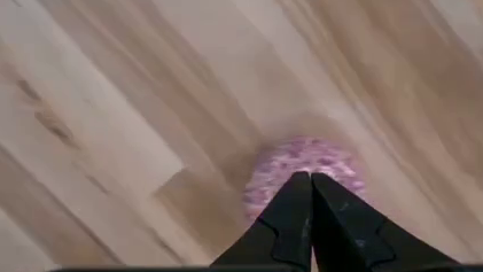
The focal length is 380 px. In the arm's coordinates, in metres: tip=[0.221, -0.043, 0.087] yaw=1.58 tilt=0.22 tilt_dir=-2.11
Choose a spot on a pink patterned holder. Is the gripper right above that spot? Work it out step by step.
Pink patterned holder: at (304, 154)
Spot straight below the gripper: (335, 111)
Error right in the picture: about -0.016 m
Error up in the picture: about -0.024 m
Picture right, in the arm's axes = (cos(yaw), sin(yaw)) = (cos(1.58), sin(1.58)) = (-0.009, 1.000)
Picture up, in the arm's axes = (-sin(yaw), cos(yaw)) = (-1.000, -0.009)
Move = error right * picture right + error up * picture up = -0.016 * (-0.009, 1.000) + (-0.024) * (-1.000, -0.009) = (0.024, -0.016) m
Target = tip + move = (0.221, -0.043) + (0.024, -0.016) = (0.245, -0.059) m
Length of the move = sqrt(0.024^2 + (-0.016)^2) = 0.029 m
Lined up (within 0.02 m)? 0.029 >= 0.02, so no
